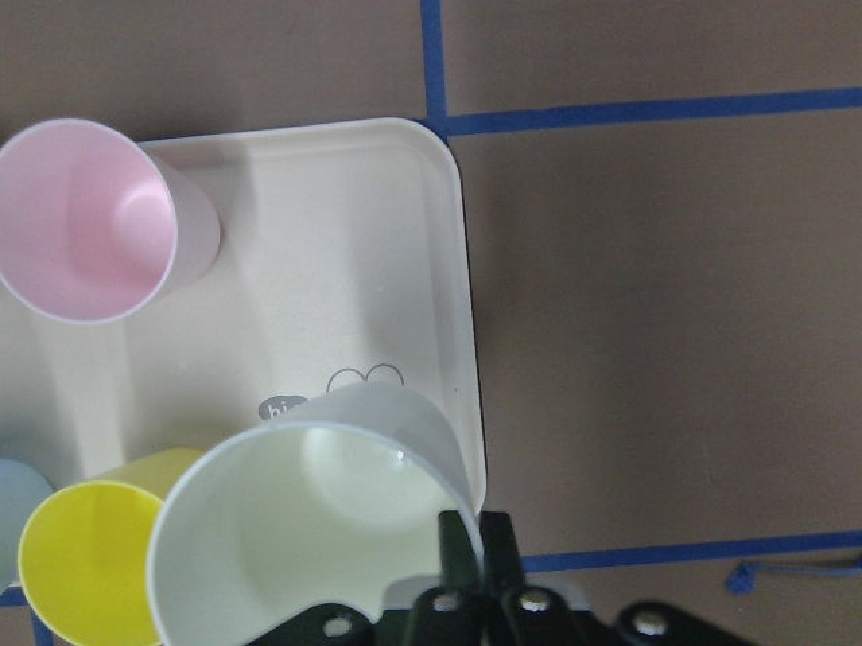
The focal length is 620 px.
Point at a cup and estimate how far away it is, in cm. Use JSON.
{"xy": [105, 229], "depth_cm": 30.4}
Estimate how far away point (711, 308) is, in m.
0.347
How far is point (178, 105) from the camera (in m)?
0.333
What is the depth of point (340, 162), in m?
0.330
